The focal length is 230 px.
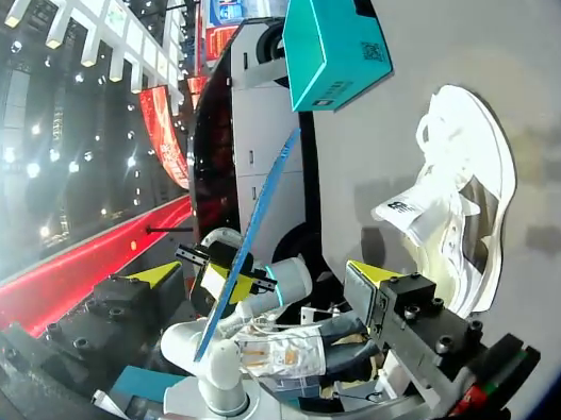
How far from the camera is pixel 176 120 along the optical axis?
526.5cm

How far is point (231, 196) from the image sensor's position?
103.43 inches

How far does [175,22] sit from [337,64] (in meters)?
7.740

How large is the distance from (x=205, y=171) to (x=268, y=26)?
2.089 meters

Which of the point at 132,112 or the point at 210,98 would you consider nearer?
the point at 210,98

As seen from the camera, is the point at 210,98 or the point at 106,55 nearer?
the point at 210,98

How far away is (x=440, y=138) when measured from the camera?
18.3 cm

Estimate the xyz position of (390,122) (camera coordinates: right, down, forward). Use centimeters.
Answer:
(22.3, -16.7, 39.0)

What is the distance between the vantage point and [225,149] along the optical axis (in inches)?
99.13

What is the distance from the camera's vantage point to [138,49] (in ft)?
14.333

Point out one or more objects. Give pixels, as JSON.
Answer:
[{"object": "insole", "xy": [254, 229]}]

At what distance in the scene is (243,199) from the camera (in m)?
2.585

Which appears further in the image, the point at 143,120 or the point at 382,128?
the point at 143,120

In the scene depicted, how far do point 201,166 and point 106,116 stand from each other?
13.015 feet

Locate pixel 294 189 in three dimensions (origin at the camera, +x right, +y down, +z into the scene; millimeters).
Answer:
(162, -236, 2639)

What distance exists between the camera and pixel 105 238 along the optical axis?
13.363 feet

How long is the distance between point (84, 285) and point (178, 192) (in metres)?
3.691

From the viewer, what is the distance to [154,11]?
4.264m
